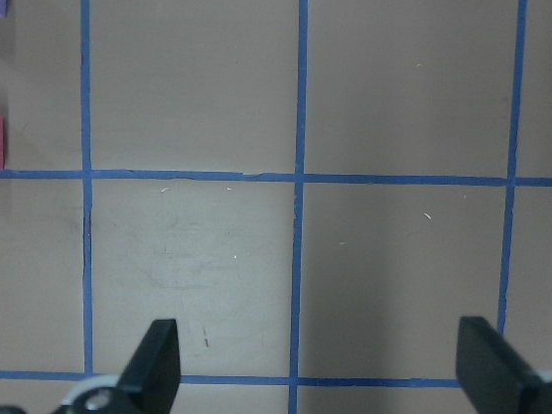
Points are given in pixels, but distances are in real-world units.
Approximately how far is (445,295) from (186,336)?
304 millimetres

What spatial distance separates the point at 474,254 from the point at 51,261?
48.5cm

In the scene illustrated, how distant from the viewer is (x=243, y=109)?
1.706 ft

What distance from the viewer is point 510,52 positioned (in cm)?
51.1

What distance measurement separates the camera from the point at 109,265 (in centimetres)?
53.5

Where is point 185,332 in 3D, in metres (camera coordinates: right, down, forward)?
(-0.106, 0.145, 0.539)

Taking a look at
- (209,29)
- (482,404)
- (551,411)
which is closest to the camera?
(551,411)

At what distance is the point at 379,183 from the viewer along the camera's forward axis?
1.717 ft

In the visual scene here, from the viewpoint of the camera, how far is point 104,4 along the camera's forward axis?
514 millimetres

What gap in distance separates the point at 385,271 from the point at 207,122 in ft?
0.863

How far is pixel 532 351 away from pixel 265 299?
1.047 feet

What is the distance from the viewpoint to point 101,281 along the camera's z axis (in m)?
0.536

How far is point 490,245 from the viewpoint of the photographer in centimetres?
52.6

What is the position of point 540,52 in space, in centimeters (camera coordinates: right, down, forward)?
(29.3, -17.2, 51.0)

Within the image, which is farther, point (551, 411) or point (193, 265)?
point (193, 265)

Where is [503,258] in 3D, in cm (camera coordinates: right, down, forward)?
(26.2, 5.9, 52.7)

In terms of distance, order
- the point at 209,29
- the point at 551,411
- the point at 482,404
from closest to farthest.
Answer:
the point at 551,411
the point at 482,404
the point at 209,29

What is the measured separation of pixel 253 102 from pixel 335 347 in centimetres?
29.6

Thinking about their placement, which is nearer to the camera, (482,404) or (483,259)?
(482,404)

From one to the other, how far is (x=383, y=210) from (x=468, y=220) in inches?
3.83

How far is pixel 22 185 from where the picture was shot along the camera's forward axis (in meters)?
0.529

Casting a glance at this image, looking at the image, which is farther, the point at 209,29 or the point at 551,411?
the point at 209,29

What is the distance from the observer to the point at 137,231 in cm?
53.1
